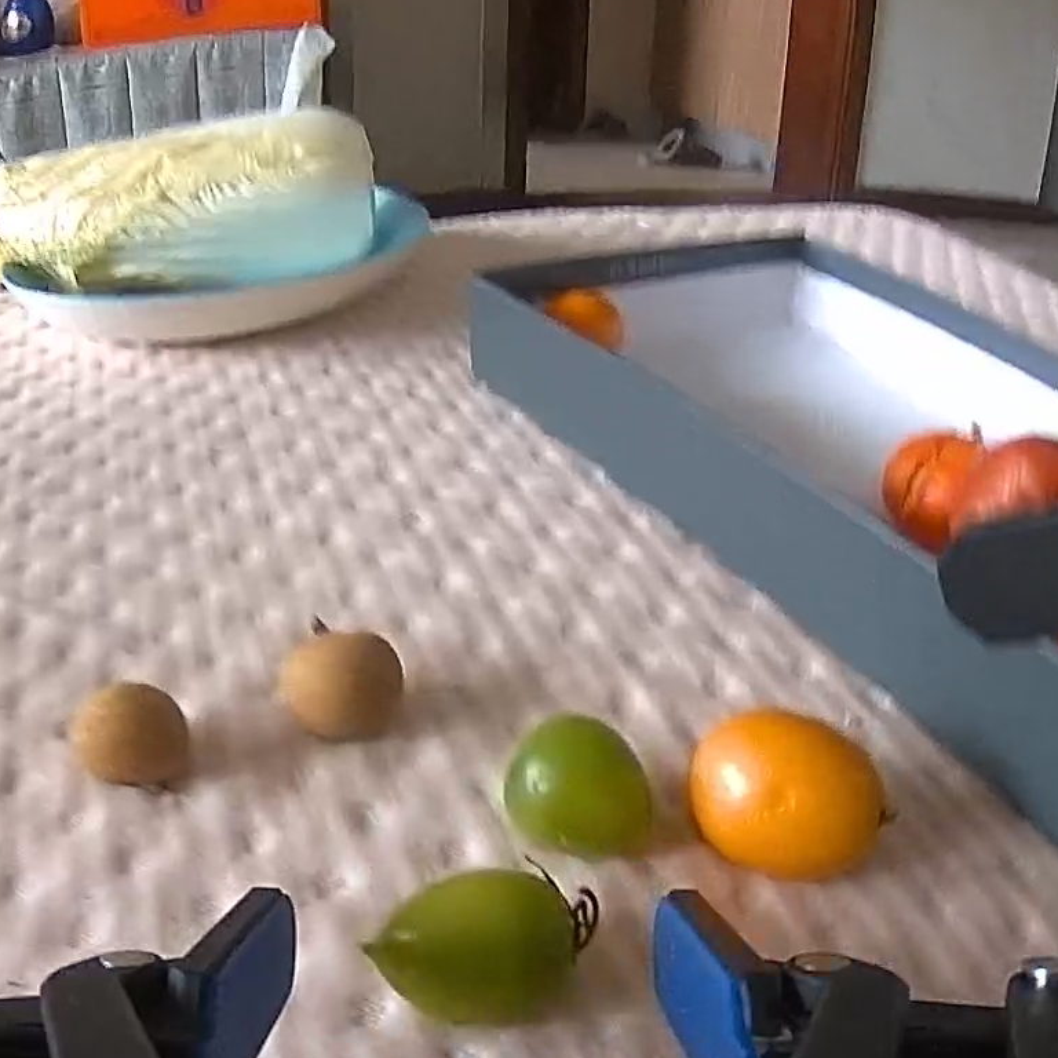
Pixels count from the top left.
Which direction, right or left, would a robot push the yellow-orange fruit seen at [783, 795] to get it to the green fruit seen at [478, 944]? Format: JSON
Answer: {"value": "left"}
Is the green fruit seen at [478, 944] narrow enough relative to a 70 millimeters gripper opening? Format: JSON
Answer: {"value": true}
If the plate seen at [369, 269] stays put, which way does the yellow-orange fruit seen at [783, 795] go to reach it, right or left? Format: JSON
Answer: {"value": "left"}
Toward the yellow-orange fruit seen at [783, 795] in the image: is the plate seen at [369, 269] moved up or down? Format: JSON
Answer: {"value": "down"}
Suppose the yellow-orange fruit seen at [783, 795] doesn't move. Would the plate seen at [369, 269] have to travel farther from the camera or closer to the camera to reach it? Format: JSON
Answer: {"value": "closer"}
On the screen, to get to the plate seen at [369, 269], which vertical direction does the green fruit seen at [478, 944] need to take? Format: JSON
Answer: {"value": "up"}
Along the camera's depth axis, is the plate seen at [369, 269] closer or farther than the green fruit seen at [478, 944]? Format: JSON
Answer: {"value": "farther"}
